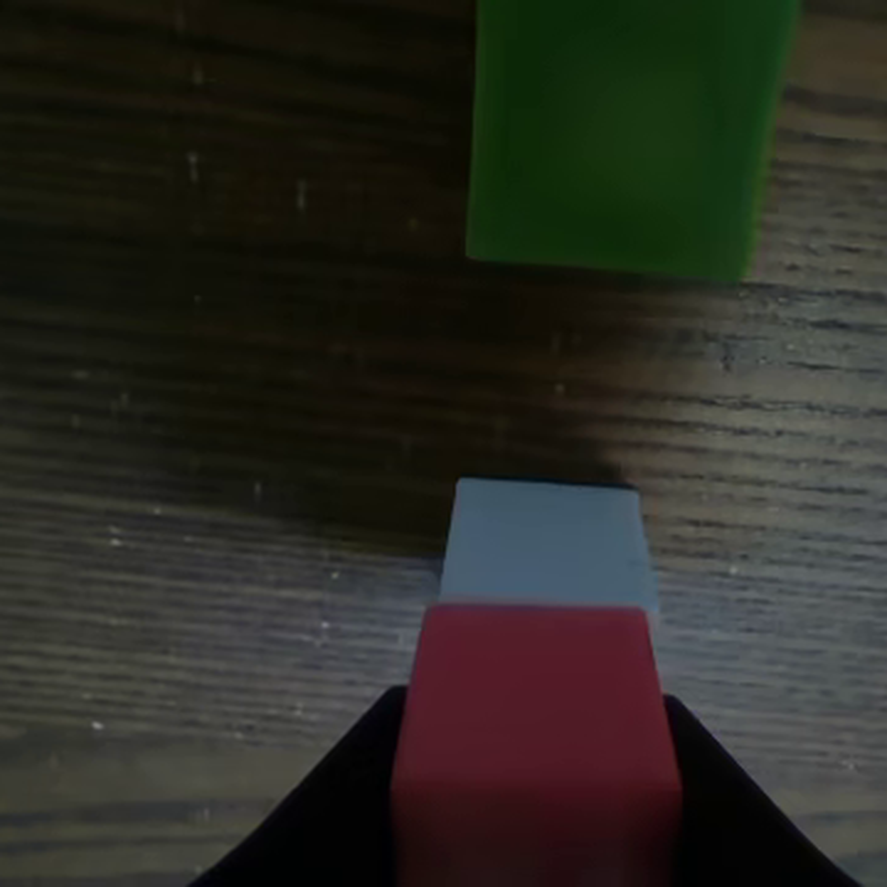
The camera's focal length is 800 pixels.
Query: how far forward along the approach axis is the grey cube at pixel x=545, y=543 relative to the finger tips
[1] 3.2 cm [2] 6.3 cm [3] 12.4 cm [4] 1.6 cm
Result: 4
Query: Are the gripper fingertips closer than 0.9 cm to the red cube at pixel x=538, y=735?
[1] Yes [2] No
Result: 2
